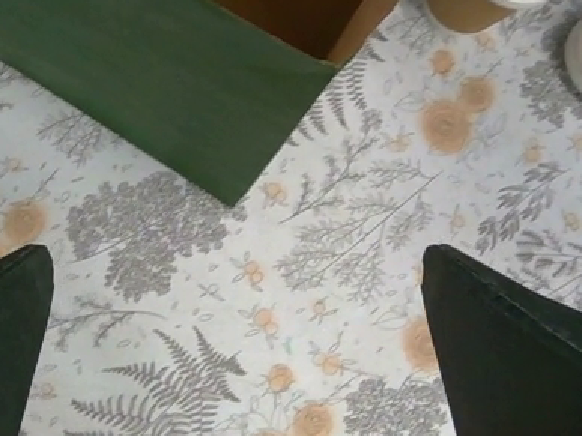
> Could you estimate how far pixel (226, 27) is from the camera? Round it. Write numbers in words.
nine inches
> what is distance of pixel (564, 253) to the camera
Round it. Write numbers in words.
twenty-one inches
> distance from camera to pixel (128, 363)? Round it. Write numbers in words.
eighteen inches
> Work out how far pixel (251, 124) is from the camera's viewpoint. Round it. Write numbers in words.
twelve inches
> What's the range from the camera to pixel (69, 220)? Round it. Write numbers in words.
eighteen inches
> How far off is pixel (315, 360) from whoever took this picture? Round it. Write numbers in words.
nineteen inches
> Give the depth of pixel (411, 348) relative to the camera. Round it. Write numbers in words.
twenty inches
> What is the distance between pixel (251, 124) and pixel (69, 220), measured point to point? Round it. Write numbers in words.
eight inches
